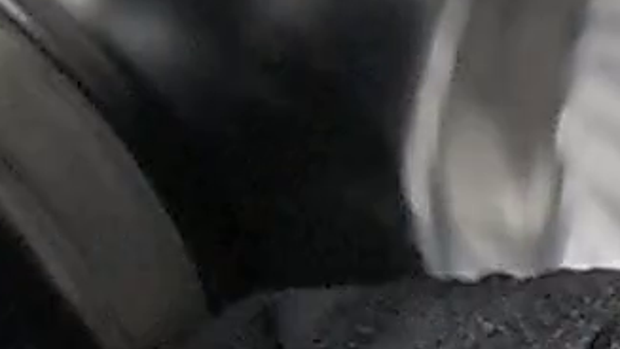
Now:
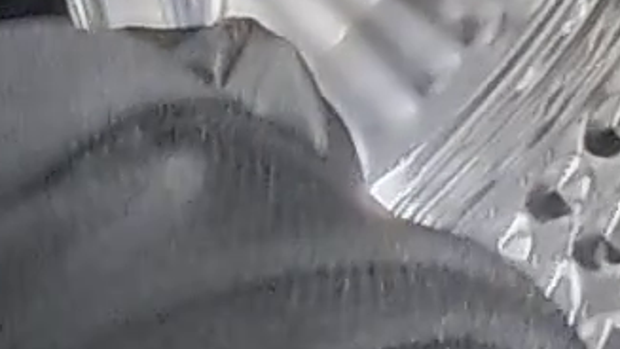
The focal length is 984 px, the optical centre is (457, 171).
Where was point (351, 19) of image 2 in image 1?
out of view
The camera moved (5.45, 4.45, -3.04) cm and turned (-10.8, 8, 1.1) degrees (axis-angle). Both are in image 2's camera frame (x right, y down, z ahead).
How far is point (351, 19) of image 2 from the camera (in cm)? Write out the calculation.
In image 1: out of view, so can't triangulate
Depth by eye ≈ 31.3 cm
